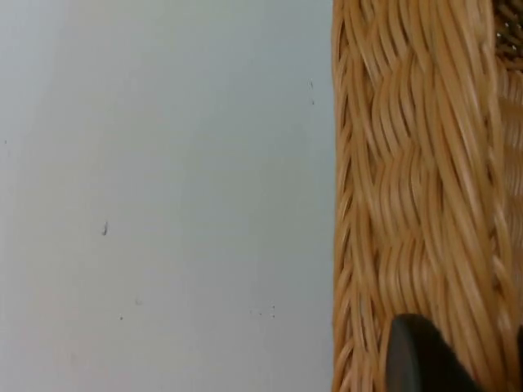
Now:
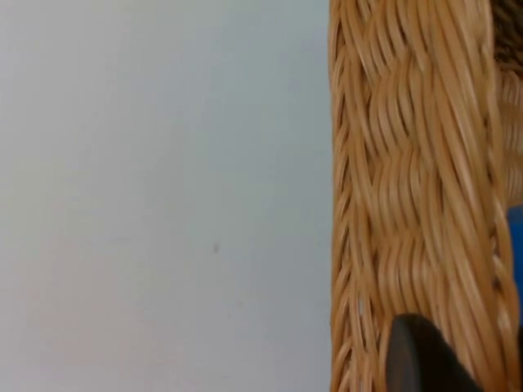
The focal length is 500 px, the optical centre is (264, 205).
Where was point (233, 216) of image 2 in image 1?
[151, 190]
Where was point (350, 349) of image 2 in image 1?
moved
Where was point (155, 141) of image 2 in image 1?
[35, 89]
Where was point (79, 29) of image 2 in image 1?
out of view
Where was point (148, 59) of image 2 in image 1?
out of view
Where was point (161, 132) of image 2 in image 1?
[44, 77]
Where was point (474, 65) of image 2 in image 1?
moved
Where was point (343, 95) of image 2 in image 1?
moved
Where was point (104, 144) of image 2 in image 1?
out of view
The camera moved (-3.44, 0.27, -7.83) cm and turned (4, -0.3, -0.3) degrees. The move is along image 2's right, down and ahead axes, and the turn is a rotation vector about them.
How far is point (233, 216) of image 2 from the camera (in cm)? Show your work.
Same point in image 1: (151, 190)
Lens distortion: small
Corrected for the turn = (151, 190) rotated by (-4, 0.3, 0.3) degrees = (154, 224)
Shift in x = 154 − 233 = -79 px
Pixels from centre = 154 − 264 = -110 px
Depth = (focal length × move right − pixels from centre × move ahead) / shift = (500 × (-3.44) − (-110) × (-7.83)) / (-79) = (-1720 − 861.3) / (-79) = -2581.3 / (-79) = 32.7 cm
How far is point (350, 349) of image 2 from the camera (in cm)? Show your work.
Same point in image 1: it moved, so can't triangulate
Estimated depth ≈ 16.0 cm
